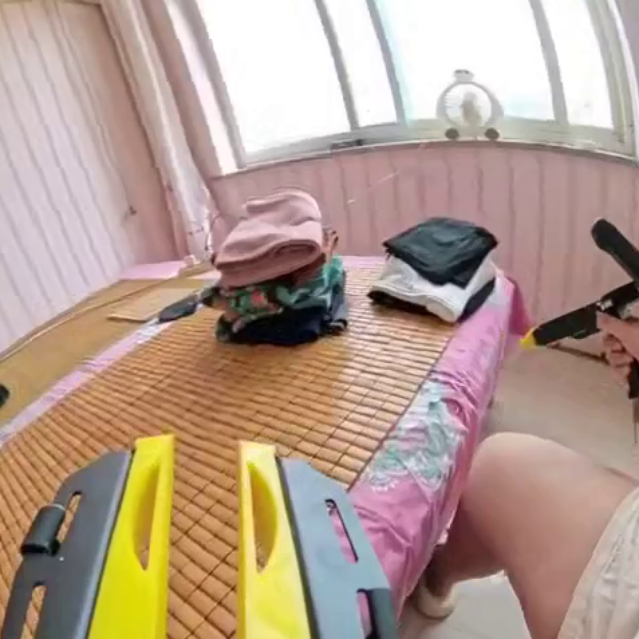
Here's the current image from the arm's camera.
Input: What's the camera depth reading for the point at x=129, y=154?
Output: approximately 2.32m
Input: What's the camera depth reading for the point at x=174, y=347?
Output: approximately 1.18m
Input: What's the camera depth reading for the point at x=389, y=299?
Output: approximately 1.23m
Input: What's the camera depth reading for the point at x=74, y=303?
Output: approximately 2.05m
Input: What's the camera depth reading for the point at x=488, y=210?
Output: approximately 1.91m
Input: What's the camera depth reading for the point at x=35, y=286?
Output: approximately 1.84m
Input: From this vantage point, how far off is the point at x=298, y=433?
Output: approximately 0.74m
Input: how far the point at x=74, y=303 from the point at x=488, y=210
Output: approximately 2.40m
